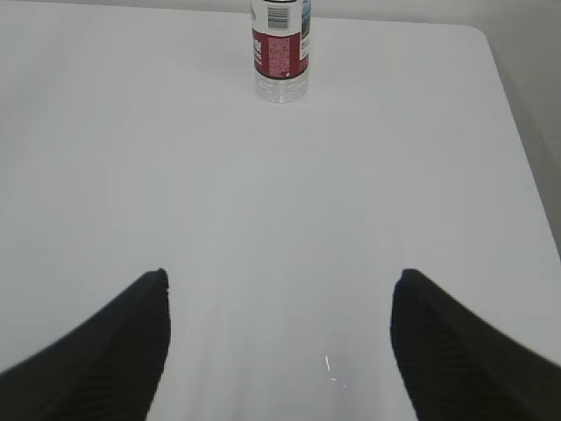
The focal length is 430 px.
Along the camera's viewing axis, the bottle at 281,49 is 18 in out.
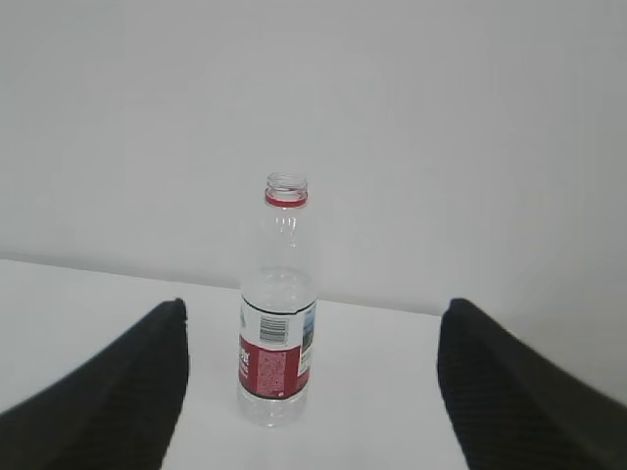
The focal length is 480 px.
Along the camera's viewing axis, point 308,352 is 16 in out.
